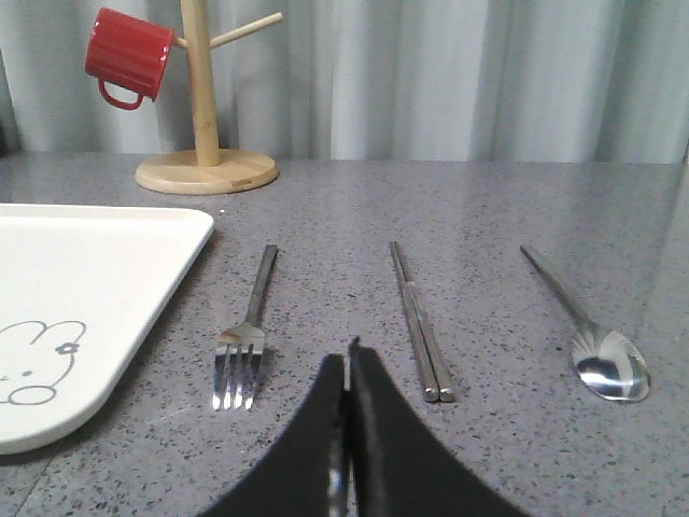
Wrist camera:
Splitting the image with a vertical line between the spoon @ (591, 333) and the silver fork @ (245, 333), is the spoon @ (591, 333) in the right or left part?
right

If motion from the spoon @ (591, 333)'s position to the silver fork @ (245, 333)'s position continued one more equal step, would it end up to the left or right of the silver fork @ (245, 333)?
left

